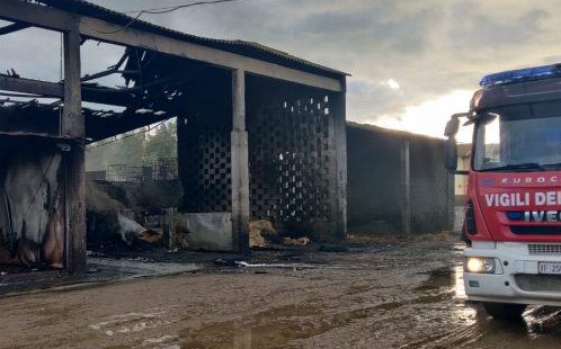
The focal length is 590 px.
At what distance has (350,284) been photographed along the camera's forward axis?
999cm

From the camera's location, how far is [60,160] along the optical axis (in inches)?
484

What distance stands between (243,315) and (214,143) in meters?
12.0

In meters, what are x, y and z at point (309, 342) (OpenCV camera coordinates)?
(0.30, 1.73, 6.02)

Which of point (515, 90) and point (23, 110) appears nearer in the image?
point (515, 90)

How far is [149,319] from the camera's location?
7.41 m

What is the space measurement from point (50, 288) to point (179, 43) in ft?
22.9

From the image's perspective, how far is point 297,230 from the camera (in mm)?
19243

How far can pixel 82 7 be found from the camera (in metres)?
12.5

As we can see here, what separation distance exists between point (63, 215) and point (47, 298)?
130 inches

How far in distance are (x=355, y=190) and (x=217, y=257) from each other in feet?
26.6

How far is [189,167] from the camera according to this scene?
19.8 m

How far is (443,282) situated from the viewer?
999cm

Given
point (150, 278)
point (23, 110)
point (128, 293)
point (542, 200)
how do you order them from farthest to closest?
point (23, 110)
point (150, 278)
point (128, 293)
point (542, 200)

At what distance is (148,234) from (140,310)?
10130mm

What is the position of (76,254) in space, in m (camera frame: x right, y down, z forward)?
(-4.13, 1.63, 12.13)

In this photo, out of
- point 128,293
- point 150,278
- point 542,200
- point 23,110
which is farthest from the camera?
point 23,110

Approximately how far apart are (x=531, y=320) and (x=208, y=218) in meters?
11.1

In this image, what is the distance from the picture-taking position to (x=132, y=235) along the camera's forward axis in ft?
58.3

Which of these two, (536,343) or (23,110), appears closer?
(536,343)

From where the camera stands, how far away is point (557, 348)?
5601 mm

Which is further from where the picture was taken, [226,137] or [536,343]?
[226,137]

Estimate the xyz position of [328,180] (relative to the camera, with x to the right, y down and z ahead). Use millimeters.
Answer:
(1527, 199, 18732)
